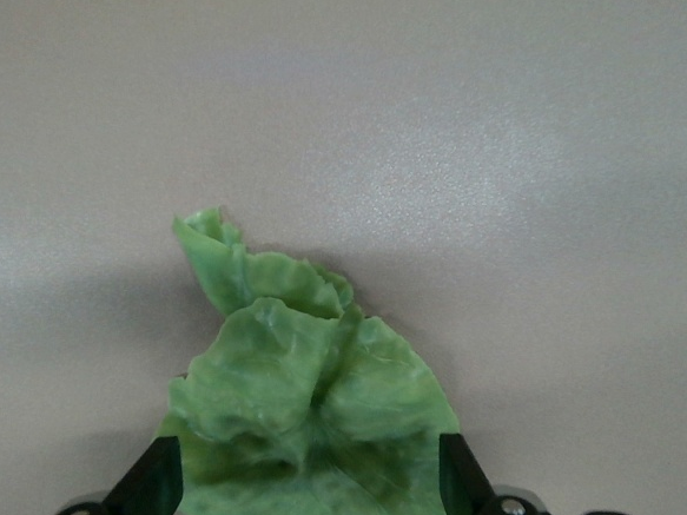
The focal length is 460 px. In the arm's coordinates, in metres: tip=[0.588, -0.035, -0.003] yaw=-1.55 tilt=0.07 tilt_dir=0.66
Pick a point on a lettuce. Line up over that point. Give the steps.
Lettuce: pixel (310, 416)
Where the gripper would land: (311, 443)
Gap right in the image ≈ 0.000 m
Gap up in the image ≈ 0.009 m
Image right, in the arm's axes = (cos(yaw), sin(yaw)) = (cos(-1.55), sin(-1.55)) = (0.021, -1.000)
Image up, in the arm's axes = (-sin(yaw), cos(yaw)) = (1.000, 0.021)
Move = gap right × image right + gap up × image up = 0.000 × (0.021, -1.000) + 0.009 × (1.000, 0.021) = (0.009, 0.000) m
New position = tip + move = (0.588, -0.035) + (0.009, 0.000) = (0.597, -0.035) m
Length of the move = √(0.009² + 0.000²) = 0.009 m
Lined up to begin with (within 0.02 m)? 0.009 < 0.02, so yes
